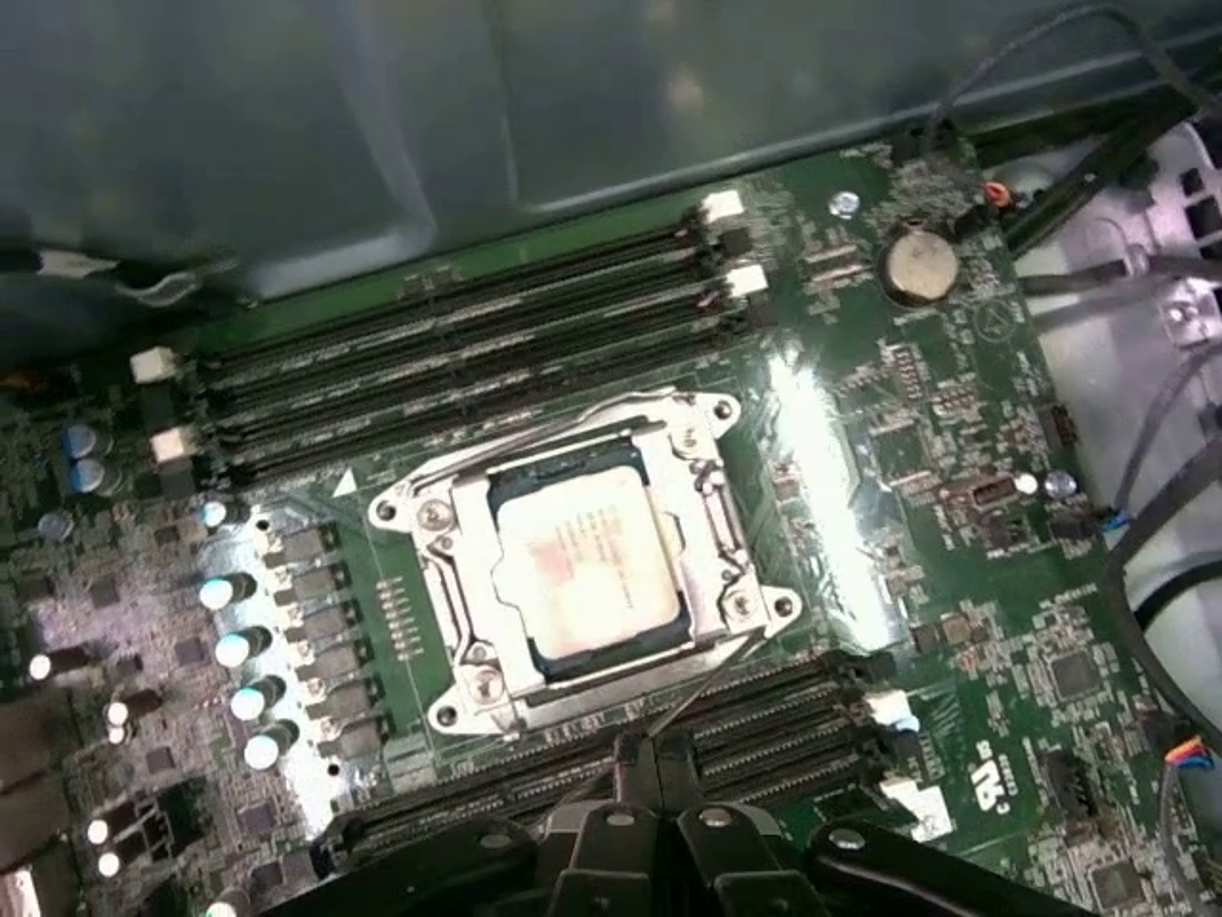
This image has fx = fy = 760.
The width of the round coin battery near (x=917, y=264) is 22 mm.
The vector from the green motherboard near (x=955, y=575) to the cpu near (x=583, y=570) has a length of 105 mm.
